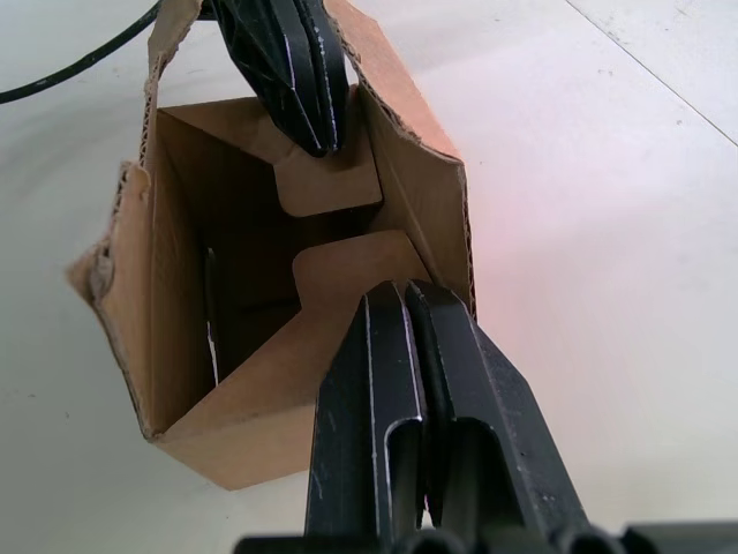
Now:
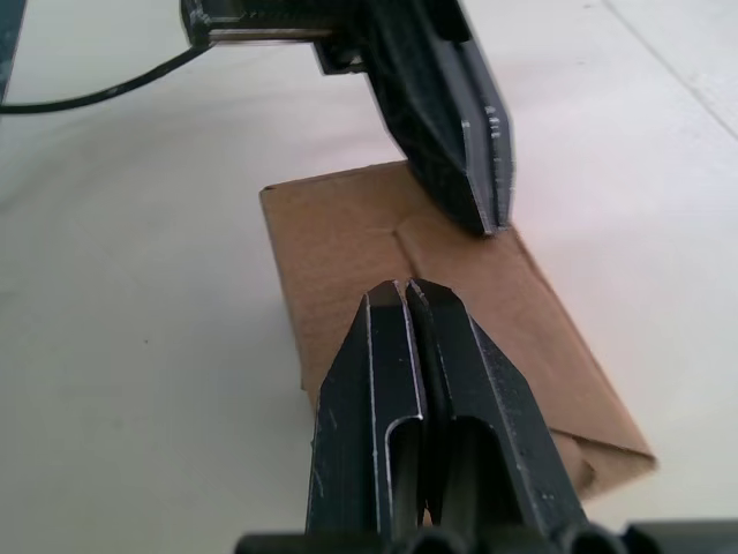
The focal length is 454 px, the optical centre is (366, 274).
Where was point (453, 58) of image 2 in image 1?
out of view
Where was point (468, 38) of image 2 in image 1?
out of view
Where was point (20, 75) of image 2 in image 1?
out of view
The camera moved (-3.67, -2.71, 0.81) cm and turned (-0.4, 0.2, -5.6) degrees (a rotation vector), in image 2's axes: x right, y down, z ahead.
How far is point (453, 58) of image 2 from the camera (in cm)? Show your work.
Same point in image 1: out of view, so can't triangulate
Estimated depth ≈ 11.9 cm
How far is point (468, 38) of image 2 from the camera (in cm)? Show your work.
Same point in image 1: out of view, so can't triangulate
Estimated depth ≈ 12.2 cm
